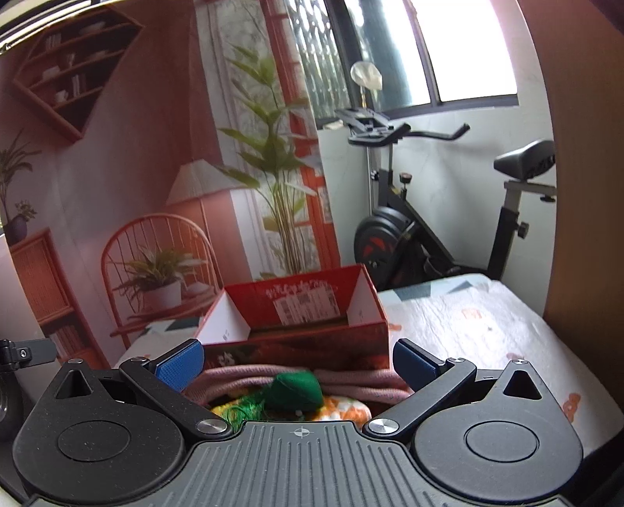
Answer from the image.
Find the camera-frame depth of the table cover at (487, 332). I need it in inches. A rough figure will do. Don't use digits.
nineteen inches

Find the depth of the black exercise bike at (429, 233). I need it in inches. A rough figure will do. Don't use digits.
forty-two inches

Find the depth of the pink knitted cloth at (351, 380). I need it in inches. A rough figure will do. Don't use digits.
fifteen inches

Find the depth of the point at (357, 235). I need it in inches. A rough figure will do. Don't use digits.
fifty-eight inches

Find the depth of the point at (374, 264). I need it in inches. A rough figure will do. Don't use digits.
fifty-six inches

